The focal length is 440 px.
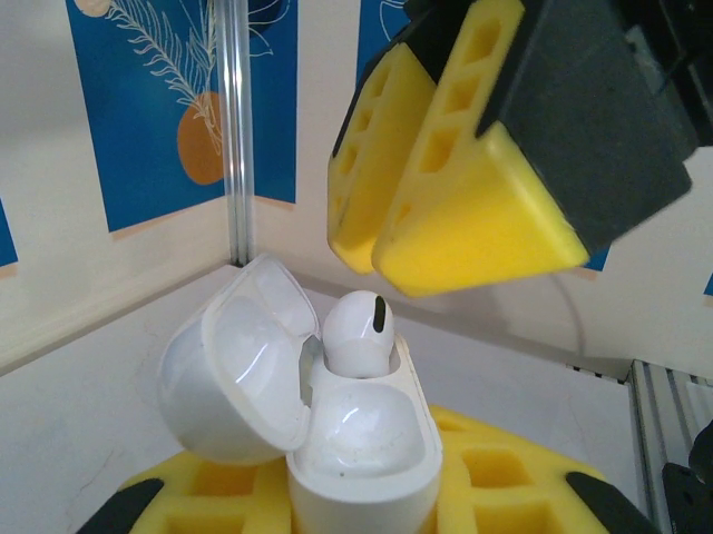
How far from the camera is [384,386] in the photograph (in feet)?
0.223

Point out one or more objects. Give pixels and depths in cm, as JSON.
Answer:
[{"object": "white earbud", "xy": [357, 329], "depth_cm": 7.8}, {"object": "charging case", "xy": [362, 444], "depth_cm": 5.7}]

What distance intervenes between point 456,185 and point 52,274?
664mm

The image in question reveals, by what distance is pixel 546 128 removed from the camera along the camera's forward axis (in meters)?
0.073

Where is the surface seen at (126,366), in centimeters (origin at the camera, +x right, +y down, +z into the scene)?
(-30.1, 13.3, 56.6)

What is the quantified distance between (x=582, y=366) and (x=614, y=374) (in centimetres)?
4.6

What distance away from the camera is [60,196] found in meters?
0.570

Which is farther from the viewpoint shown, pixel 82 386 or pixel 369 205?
pixel 82 386

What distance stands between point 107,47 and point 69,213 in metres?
0.228

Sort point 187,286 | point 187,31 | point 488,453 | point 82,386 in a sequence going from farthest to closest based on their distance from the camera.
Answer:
point 187,286 > point 187,31 > point 82,386 > point 488,453

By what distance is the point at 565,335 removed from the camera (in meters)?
0.684

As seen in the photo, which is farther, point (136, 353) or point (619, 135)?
point (136, 353)

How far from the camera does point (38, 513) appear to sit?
381 mm

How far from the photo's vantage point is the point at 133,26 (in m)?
0.605

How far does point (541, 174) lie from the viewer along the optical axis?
2.94 inches

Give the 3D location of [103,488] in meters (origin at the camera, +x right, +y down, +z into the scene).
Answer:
(-0.238, 0.210, 0.405)

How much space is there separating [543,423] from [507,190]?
52.5 centimetres

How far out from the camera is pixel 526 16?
0.242 ft
